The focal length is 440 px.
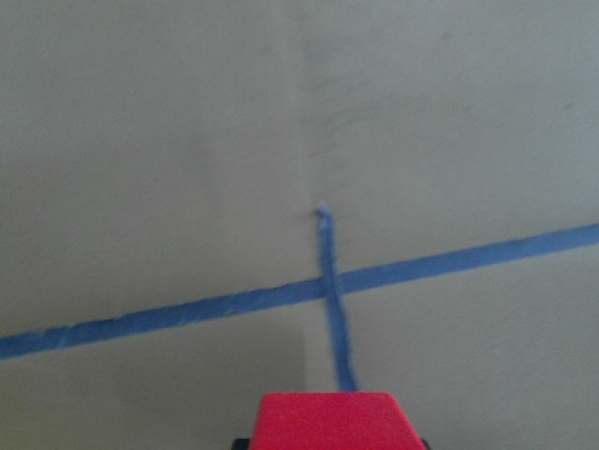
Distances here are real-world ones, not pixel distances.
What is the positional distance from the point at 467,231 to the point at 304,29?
0.420 ft

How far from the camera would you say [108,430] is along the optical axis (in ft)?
0.64

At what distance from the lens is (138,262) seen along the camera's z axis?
0.662 feet

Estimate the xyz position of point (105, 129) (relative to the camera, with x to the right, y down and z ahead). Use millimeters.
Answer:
(-92, -46, 205)

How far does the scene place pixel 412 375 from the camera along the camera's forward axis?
0.680 feet

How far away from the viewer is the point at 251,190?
208 mm

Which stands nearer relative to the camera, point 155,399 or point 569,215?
point 155,399

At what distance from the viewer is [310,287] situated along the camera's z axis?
0.21 metres

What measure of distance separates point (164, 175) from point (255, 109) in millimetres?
54

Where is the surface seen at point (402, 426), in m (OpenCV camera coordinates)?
(0.033, 0.064, 0.141)

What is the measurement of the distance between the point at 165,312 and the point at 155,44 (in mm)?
128

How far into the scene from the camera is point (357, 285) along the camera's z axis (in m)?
0.21

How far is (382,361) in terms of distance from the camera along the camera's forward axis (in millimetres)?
207

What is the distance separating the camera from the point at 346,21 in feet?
0.71

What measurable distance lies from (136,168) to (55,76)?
0.06 m

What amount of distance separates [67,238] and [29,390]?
0.228 feet

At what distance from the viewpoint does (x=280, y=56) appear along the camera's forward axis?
0.701 feet

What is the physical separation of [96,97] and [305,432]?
0.571 feet

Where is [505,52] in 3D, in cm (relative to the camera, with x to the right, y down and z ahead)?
(10.6, -8.9, 22.3)
